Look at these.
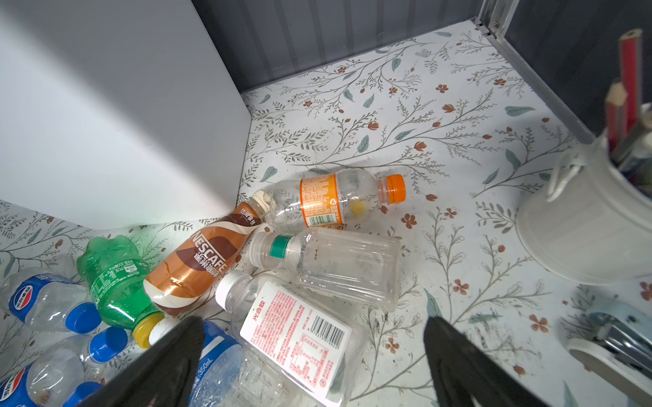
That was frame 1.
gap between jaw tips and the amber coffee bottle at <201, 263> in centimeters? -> about 19.9 cm
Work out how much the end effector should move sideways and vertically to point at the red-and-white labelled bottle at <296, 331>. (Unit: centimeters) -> 1.4 cm to the left / 10.2 cm down
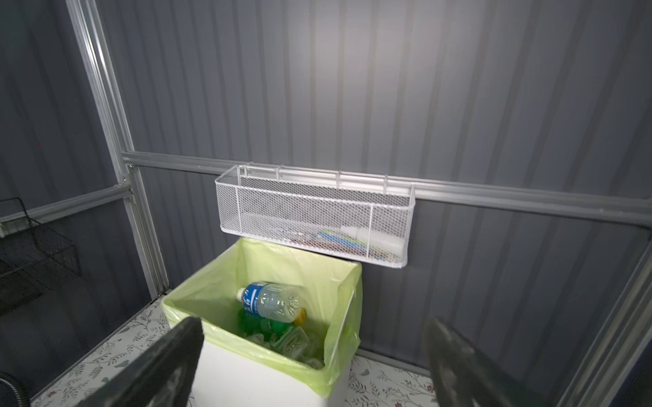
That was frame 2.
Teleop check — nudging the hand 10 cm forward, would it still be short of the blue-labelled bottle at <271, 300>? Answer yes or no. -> yes
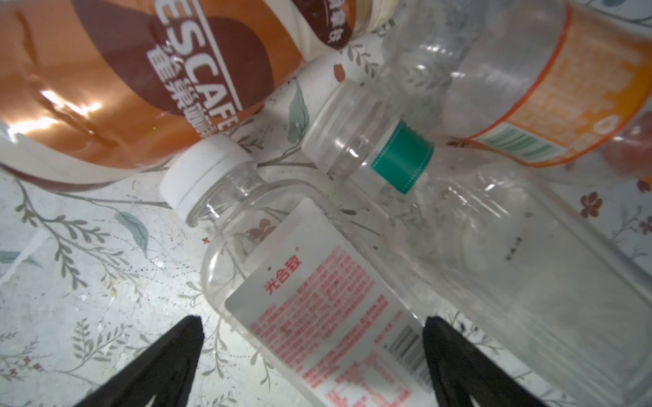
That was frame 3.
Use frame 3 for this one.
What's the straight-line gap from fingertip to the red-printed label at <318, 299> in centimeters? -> about 1.6 cm
